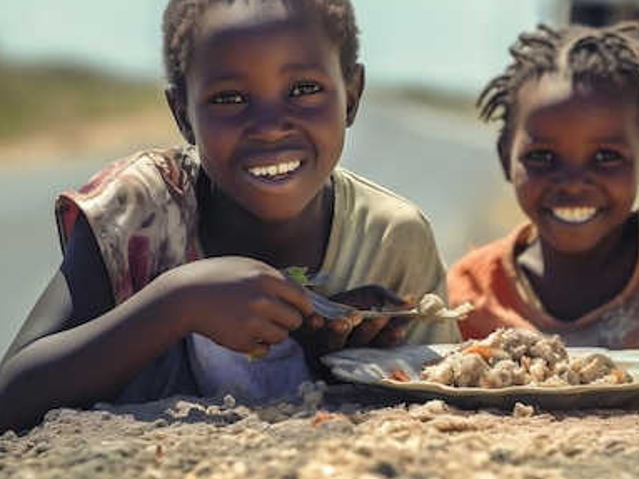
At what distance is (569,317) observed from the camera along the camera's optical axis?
485cm

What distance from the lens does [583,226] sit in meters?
4.78

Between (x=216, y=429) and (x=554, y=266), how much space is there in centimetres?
219

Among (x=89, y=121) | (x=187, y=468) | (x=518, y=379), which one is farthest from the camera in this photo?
(x=89, y=121)

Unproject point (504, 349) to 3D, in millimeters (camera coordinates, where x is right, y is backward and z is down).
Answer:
(476, -3735, 283)

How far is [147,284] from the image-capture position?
3.66 metres

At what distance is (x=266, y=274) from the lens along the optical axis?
332 cm

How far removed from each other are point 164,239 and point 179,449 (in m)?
1.04

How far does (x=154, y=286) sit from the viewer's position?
337 cm

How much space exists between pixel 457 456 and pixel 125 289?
4.17 ft

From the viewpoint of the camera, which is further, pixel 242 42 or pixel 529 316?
pixel 529 316

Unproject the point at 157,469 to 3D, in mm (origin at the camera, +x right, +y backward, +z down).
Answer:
(-302, -2744, 431)

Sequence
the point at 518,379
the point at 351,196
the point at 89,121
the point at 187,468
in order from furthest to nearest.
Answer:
the point at 89,121
the point at 351,196
the point at 518,379
the point at 187,468

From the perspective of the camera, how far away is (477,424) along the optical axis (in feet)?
10.2

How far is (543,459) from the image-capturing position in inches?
109

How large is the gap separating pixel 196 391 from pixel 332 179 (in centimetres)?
77

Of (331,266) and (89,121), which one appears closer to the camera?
(331,266)

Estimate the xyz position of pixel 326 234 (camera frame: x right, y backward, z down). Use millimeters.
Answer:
(19, -4081, -14)

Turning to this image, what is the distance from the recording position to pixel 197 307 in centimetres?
330

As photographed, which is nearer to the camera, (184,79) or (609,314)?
(184,79)

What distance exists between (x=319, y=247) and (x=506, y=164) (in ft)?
4.67

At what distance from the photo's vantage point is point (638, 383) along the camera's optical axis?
345cm

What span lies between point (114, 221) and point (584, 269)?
1916mm
